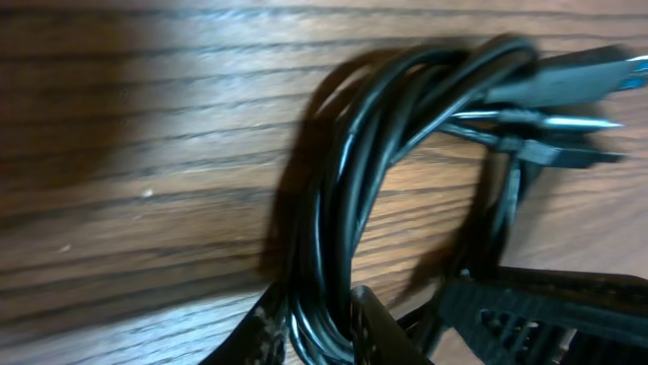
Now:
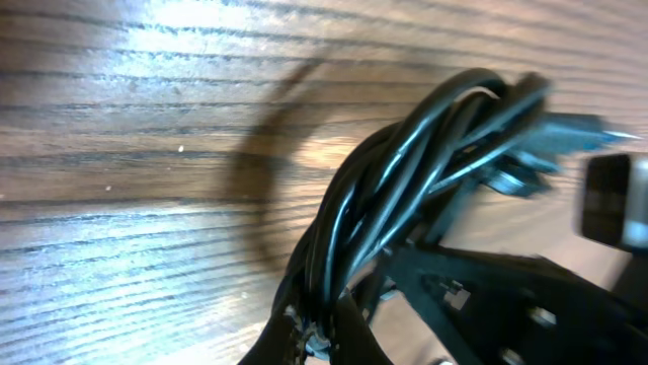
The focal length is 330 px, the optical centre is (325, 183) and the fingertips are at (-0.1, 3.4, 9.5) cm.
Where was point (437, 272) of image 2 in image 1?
[505, 309]
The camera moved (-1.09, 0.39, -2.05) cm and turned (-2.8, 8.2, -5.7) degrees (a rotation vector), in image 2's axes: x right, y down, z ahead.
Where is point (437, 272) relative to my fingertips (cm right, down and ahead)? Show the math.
In image 1: (505, 309)
Lens distortion: small
Corrected for the turn = (505, 309) rotated by (2.8, -8.2, 5.7) degrees = (434, 297)
Shift in y = 297 − 272 = 25 px
Pixels from centre = 297 − 183 = 114 px
Depth = (focal length × move down − pixels from centre × move ahead) ÷ shift = (330 × 0.39 − 114 × (-2.05)) ÷ 25 = (128.7 − (-233.7)) ÷ 25 = 362.4 ÷ 25 = 14.5 cm
Right of the camera = (x − centre x) × depth ÷ focal length = (437 − 325) × 14.5 ÷ 330 = 4.9 cm
Down from the camera = (y − centre y) × depth ÷ focal length = (272 − 183) × 14.5 ÷ 330 = 3.9 cm
From the fingertips = (right, down, depth) − fingertips = (4.9, 3.9, 14.5) − (-0.1, 3.4, 9.5) = (5.0, 0.5, 5.0) cm
Between the fingers? no
